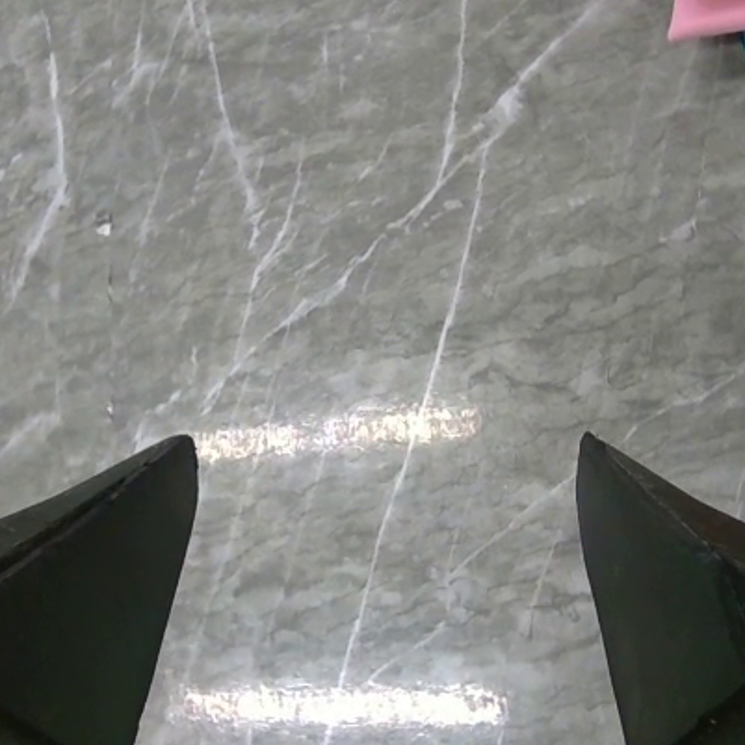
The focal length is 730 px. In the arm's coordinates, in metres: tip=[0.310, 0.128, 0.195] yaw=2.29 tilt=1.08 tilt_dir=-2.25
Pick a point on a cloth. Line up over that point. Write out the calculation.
Cloth: at (710, 10)
Spot straight below the gripper: (535, 480)
Offset right in the picture ≈ 0.082 m
Offset up in the picture ≈ 0.179 m
Picture right, in the arm's axes = (cos(yaw), sin(yaw)) = (cos(2.29), sin(2.29)) = (-0.659, 0.752)
Picture up, in the arm's axes = (-sin(yaw), cos(yaw)) = (-0.752, -0.659)
Move = offset right × picture right + offset up × picture up = 0.082 × (-0.659, 0.752) + 0.179 × (-0.752, -0.659) = (-0.189, -0.056) m
Target = tip + move = (0.310, 0.128) + (-0.189, -0.056) = (0.121, 0.072) m
Distance to move = √((-0.189)² + (-0.056)²) = 0.197 m
Lined up to begin with (within 0.02 m)? 0.197 ≥ 0.02, so no
